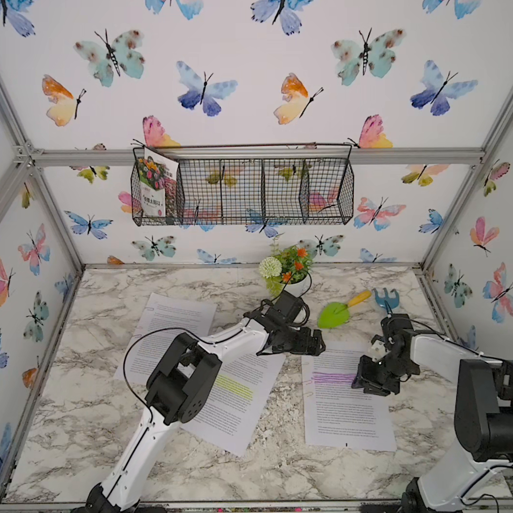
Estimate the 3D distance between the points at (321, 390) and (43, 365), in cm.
78.2
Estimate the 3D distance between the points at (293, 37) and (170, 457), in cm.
96.0
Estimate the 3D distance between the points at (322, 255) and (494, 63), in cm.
63.9
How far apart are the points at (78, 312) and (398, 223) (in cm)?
102.3
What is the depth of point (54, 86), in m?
0.839
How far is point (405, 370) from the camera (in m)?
0.783
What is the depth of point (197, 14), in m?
0.744
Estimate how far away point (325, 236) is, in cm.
119.3
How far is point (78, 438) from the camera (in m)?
0.876
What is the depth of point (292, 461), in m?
0.837
